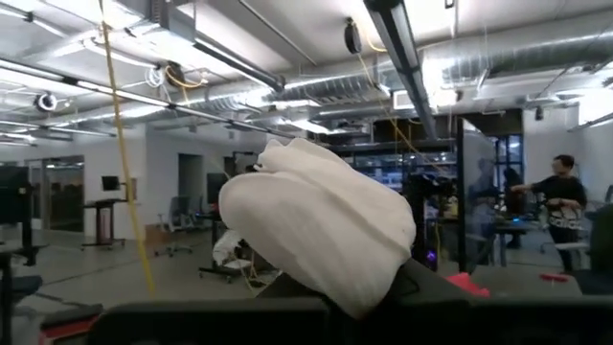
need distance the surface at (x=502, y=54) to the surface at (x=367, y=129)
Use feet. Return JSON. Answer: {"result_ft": 8.5}
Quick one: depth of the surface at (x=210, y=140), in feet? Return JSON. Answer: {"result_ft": 18.3}
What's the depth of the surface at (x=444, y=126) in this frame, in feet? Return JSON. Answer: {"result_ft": 17.5}
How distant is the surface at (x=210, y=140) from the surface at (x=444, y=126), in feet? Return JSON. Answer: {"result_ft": 13.6}
